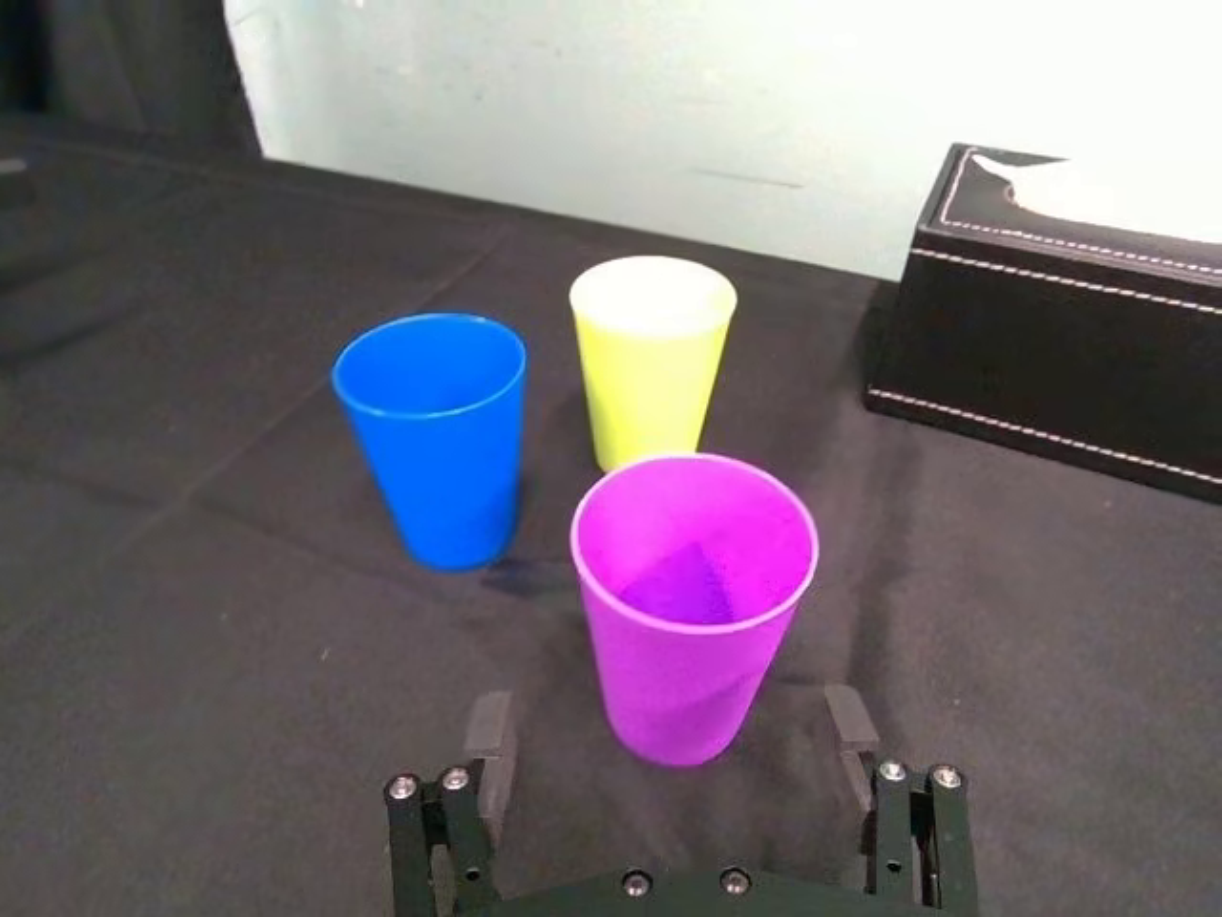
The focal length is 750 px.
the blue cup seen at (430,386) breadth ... 5.4 cm
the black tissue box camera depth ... 31.5 cm
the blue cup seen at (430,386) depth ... 29.1 cm
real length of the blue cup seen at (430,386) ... 9.2 cm
